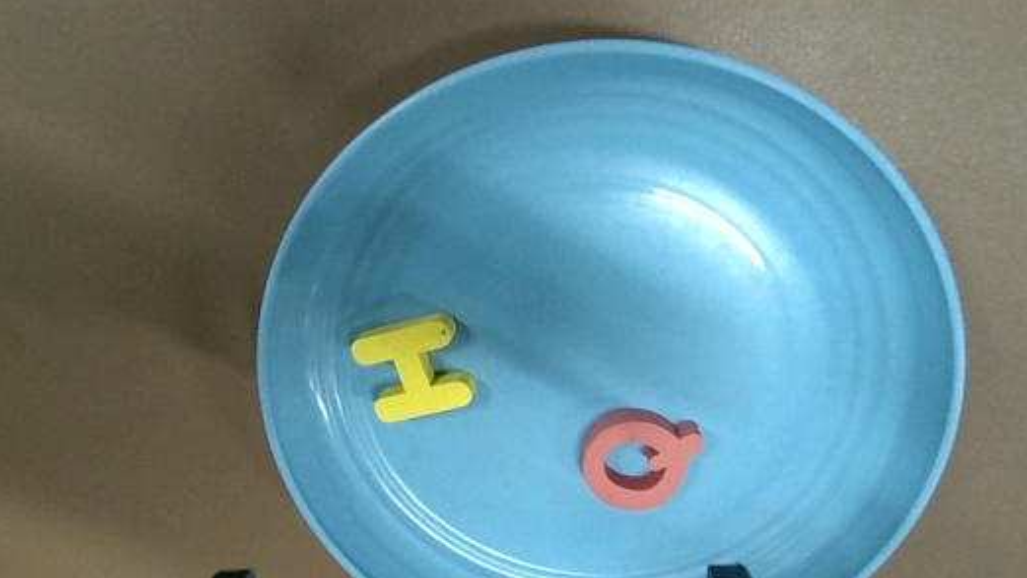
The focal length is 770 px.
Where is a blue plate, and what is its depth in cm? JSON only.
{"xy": [785, 217], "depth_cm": 21.3}
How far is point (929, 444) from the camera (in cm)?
21.3
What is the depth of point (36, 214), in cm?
23.3
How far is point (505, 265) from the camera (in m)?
0.224
